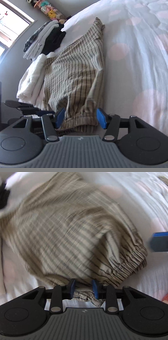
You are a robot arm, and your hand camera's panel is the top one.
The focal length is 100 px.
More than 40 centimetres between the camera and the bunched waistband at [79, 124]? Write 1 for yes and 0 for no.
0
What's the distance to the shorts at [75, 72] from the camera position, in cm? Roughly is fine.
29 centimetres
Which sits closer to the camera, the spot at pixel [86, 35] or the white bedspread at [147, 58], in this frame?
the white bedspread at [147, 58]
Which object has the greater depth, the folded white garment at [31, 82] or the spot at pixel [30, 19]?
the spot at pixel [30, 19]
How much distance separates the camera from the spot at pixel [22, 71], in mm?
1342 millimetres
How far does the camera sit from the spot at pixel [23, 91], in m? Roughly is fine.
0.41 metres
